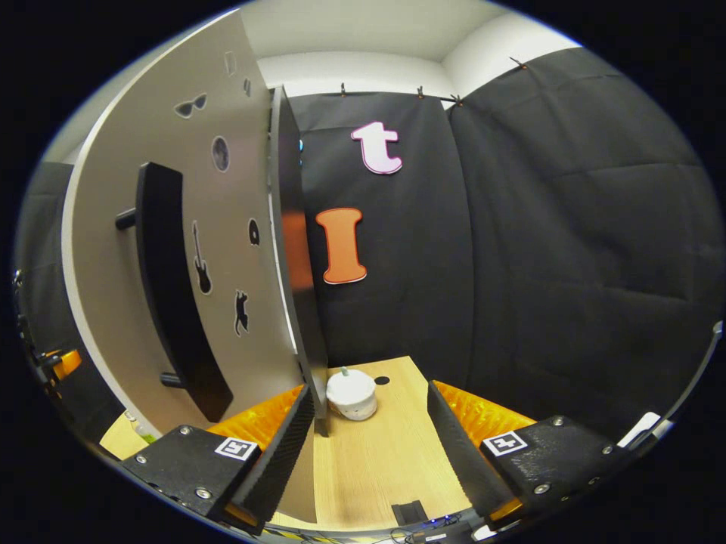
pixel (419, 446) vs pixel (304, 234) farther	pixel (304, 234)
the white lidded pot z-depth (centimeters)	58.3
